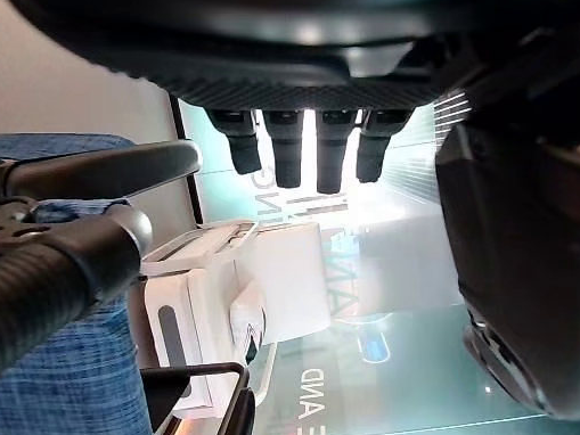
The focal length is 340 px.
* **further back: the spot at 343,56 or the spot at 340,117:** spot at 340,117
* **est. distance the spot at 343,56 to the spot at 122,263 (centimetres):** 13.7
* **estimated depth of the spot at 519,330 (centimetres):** 6.4
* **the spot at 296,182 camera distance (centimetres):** 16.2
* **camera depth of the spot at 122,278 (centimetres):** 15.6
